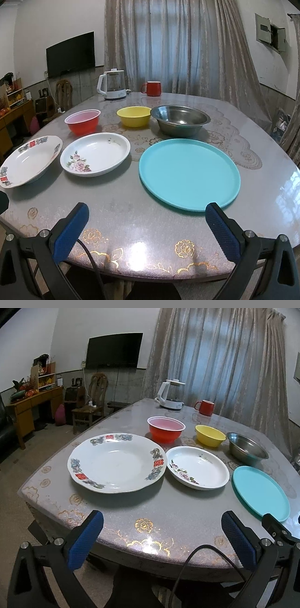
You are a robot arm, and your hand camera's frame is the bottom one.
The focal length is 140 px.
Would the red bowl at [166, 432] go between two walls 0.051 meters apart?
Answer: no
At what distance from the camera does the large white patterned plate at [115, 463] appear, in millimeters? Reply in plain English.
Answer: Looking through the camera, the large white patterned plate at [115, 463] is about 298 millimeters away.
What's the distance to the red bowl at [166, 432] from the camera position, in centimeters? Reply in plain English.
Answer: The distance from the camera to the red bowl at [166, 432] is 35.5 centimeters.
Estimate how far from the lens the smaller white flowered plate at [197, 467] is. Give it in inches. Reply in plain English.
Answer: The camera sees the smaller white flowered plate at [197, 467] at a depth of 12.9 inches.
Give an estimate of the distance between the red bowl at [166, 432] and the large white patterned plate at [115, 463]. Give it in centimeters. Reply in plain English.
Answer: The 3D distance between the red bowl at [166, 432] and the large white patterned plate at [115, 463] comes to 15.0 centimeters.
